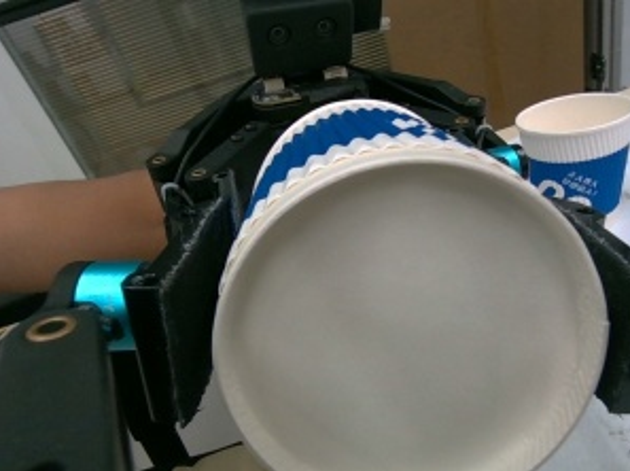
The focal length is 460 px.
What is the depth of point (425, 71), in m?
1.85
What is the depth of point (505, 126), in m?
1.94
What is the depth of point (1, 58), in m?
1.67
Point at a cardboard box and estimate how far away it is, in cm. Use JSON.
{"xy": [499, 47], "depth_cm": 178.7}
